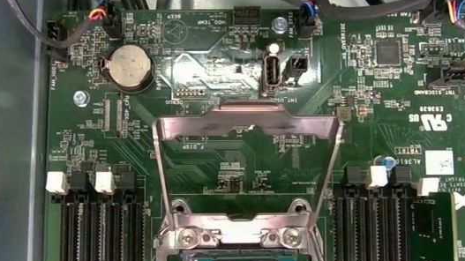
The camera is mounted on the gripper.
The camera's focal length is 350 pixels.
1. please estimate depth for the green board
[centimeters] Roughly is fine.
17 centimetres.
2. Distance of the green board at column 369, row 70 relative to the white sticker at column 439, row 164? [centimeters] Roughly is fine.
6 centimetres.
